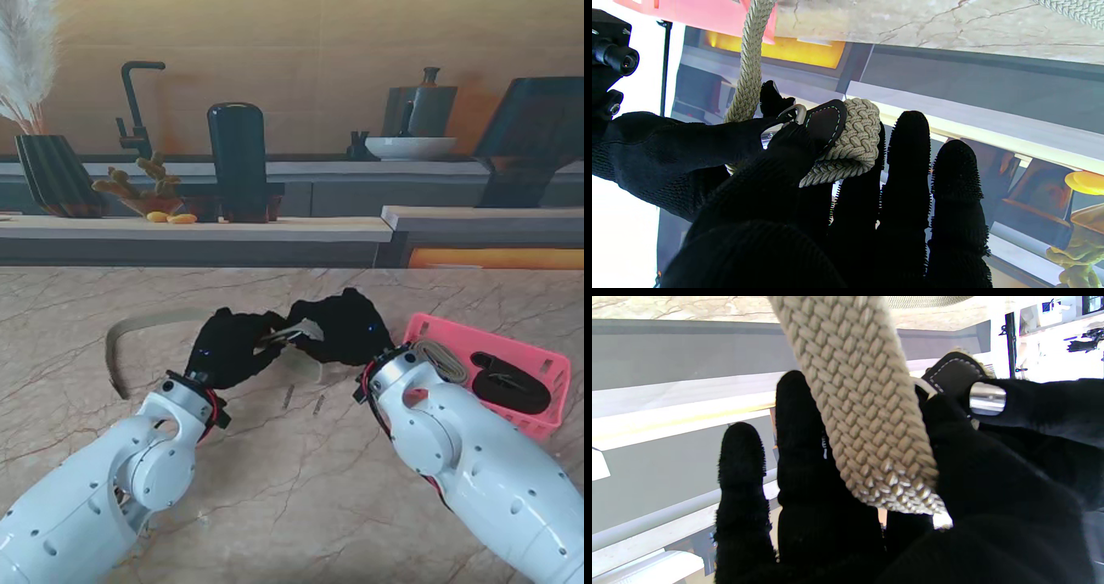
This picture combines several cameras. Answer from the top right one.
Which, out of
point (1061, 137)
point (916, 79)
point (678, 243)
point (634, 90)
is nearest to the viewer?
point (1061, 137)

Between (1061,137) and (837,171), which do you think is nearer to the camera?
(837,171)

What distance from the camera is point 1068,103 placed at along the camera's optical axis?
0.29m

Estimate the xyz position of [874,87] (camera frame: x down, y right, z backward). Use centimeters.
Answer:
(-13.3, 6.7, -45.3)

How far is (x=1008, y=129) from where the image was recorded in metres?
0.32

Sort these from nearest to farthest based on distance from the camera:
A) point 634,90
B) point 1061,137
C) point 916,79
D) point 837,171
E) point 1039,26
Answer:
1. point 837,171
2. point 1039,26
3. point 1061,137
4. point 916,79
5. point 634,90

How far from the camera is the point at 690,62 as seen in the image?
0.85 m

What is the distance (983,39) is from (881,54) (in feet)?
0.64

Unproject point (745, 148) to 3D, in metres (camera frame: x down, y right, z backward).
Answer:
(-0.002, -0.053, -0.119)

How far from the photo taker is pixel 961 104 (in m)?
0.36

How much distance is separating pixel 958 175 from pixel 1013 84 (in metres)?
0.32

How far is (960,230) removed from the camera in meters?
0.10

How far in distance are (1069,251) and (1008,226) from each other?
0.216ft

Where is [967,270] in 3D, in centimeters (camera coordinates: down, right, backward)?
(5.2, 5.5, -9.5)

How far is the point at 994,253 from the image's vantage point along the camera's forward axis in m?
0.31

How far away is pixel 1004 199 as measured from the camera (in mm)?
311

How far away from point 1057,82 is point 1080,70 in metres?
0.03

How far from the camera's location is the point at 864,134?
0.10 meters

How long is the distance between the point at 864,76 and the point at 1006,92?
257mm

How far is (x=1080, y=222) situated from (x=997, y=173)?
10.3cm

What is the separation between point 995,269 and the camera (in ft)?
1.00

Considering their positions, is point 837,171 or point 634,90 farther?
point 634,90

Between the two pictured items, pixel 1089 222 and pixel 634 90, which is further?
pixel 634 90
